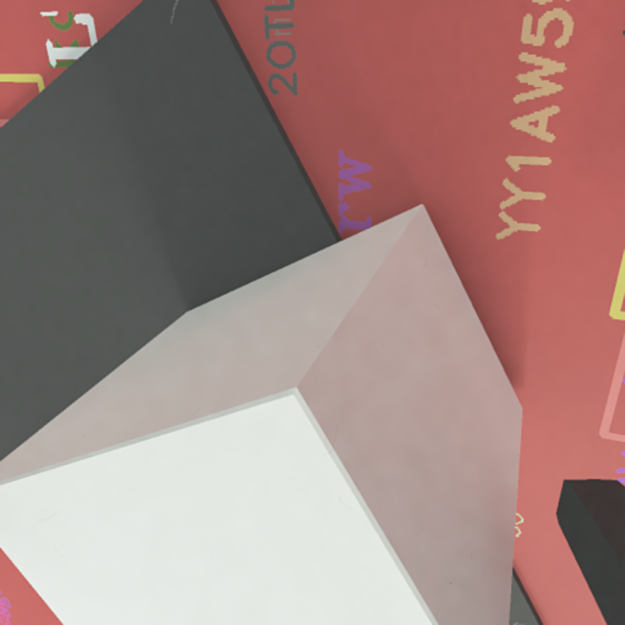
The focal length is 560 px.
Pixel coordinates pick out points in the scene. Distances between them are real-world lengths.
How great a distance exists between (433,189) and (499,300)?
0.094ft

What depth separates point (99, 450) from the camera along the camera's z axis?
0.074 m

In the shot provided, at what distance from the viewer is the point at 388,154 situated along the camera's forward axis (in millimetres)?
118

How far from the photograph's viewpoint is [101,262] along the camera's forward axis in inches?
6.15

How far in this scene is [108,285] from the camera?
15.9 centimetres

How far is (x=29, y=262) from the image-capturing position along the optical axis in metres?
0.166

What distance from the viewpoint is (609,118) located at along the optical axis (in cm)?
10.2

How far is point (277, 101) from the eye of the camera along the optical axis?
0.122m

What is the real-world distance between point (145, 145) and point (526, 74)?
0.086m

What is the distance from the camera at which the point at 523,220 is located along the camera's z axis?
0.115m

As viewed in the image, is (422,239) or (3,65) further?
(3,65)

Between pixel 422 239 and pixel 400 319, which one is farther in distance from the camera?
pixel 422 239

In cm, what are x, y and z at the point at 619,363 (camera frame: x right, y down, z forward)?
(6.6, 1.1, 12.0)

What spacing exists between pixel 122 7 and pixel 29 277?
8.4 centimetres

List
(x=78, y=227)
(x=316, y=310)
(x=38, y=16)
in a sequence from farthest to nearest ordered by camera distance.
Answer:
1. (x=78, y=227)
2. (x=38, y=16)
3. (x=316, y=310)

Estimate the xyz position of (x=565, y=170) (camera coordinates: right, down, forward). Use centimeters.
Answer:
(4.9, -2.7, 10.8)

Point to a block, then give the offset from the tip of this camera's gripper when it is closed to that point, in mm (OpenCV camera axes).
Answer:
(286,458), offset (7, -15, -28)

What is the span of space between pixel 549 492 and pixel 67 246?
0.145m
